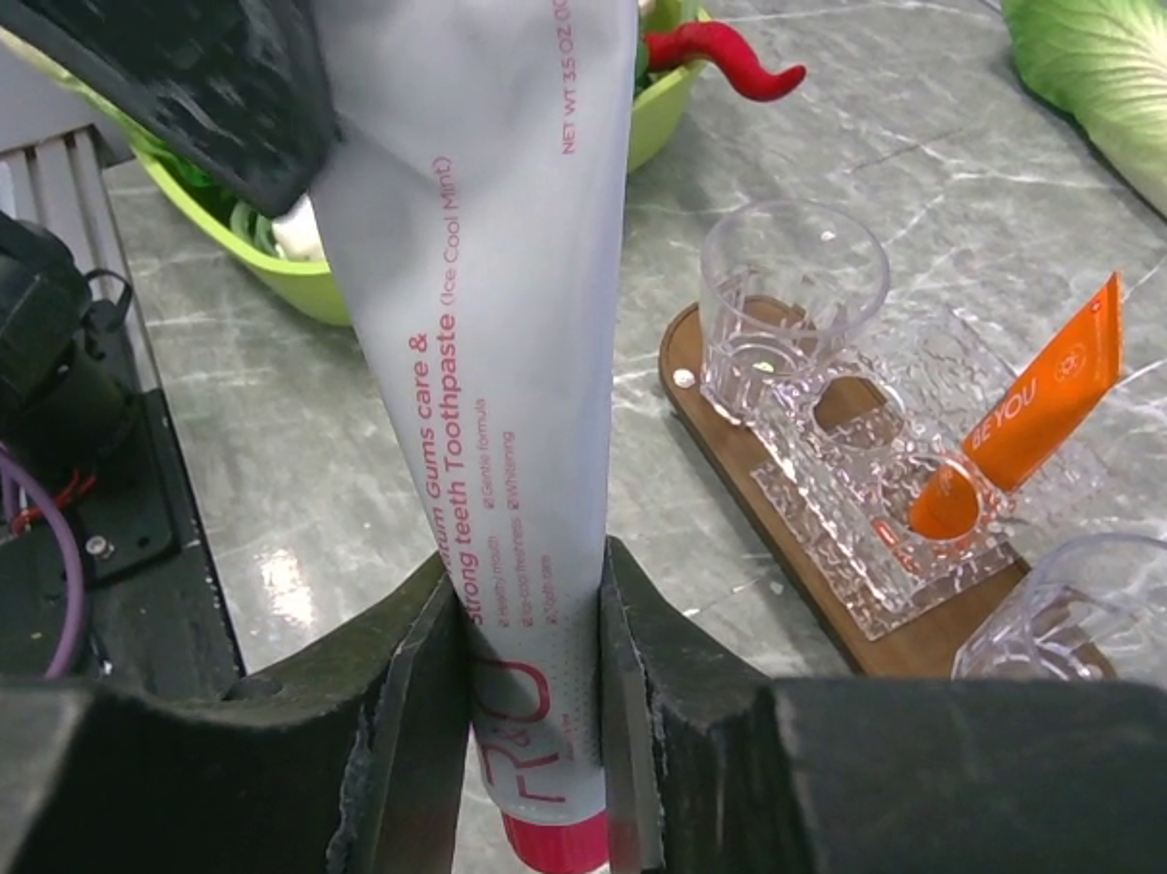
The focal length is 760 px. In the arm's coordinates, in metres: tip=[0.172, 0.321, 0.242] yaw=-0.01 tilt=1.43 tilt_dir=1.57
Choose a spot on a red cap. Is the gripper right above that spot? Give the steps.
Red cap: pixel (552, 849)
Spot straight below the gripper: (536, 553)
Error right in the image: about 0.001 m
Error up in the image: about -0.050 m
Image right, in the arm's axes = (cos(yaw), sin(yaw)) = (cos(-0.01), sin(-0.01)) = (1.000, -0.010)
Image up, in the arm's axes = (-sin(yaw), cos(yaw)) = (0.010, 1.000)
Move = error right * image right + error up * image up = 0.001 * (1.000, -0.010) + (-0.050) * (0.010, 1.000) = (0.001, -0.050) m
New position = tip + move = (0.172, 0.321) + (0.001, -0.050) = (0.173, 0.271) m
Length of the move = sqrt(0.001^2 + (-0.050)^2) = 0.050 m
Lined up (within 0.02 m)? 0.050 >= 0.02, so no
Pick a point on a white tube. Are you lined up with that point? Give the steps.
White tube: pixel (469, 188)
Spot straight below the gripper: (536, 553)
Error right in the image: about -0.001 m
Error up in the image: about 0.012 m
Image right, in the arm's axes = (cos(yaw), sin(yaw)) = (cos(-0.01), sin(-0.01)) = (1.000, -0.010)
Image up, in the arm's axes = (-sin(yaw), cos(yaw)) = (0.010, 1.000)
Move = error right * image right + error up * image up = -0.001 * (1.000, -0.010) + 0.012 * (0.010, 1.000) = (-0.001, 0.012) m
New position = tip + move = (0.172, 0.321) + (-0.001, 0.012) = (0.171, 0.333) m
Length of the move = sqrt((-0.001)^2 + 0.012^2) = 0.012 m
Lined up (within 0.02 m)? 0.012 < 0.02, so yes
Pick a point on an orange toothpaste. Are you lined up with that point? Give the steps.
Orange toothpaste: pixel (1075, 371)
Spot straight below the gripper: (536, 553)
Error right in the image: about 0.170 m
Error up in the image: about 0.096 m
Image right, in the arm's axes = (cos(yaw), sin(yaw)) = (cos(-0.01), sin(-0.01)) = (1.000, -0.010)
Image up, in the arm's axes = (-sin(yaw), cos(yaw)) = (0.010, 1.000)
Move = error right * image right + error up * image up = 0.170 * (1.000, -0.010) + 0.096 * (0.010, 1.000) = (0.171, 0.094) m
New position = tip + move = (0.172, 0.321) + (0.171, 0.094) = (0.343, 0.415) m
Length of the move = sqrt(0.171^2 + 0.094^2) = 0.195 m
Lined up (within 0.02 m)? 0.195 >= 0.02, so no
